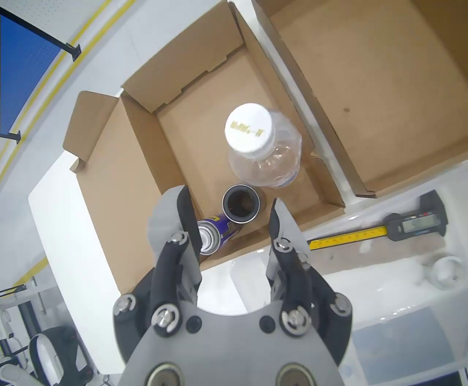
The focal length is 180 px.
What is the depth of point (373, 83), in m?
0.225
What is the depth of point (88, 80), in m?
1.574
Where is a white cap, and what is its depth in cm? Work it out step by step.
Position in the image: (249, 132)
Edges: (225, 130), (273, 130)
Size in pixels = 273 - 225 = 48 px
True size ≈ 2.9 cm
Depth = focal length · true size / size in pixels = 180 · 2.9 / 48 = 10.9 cm
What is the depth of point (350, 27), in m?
0.226
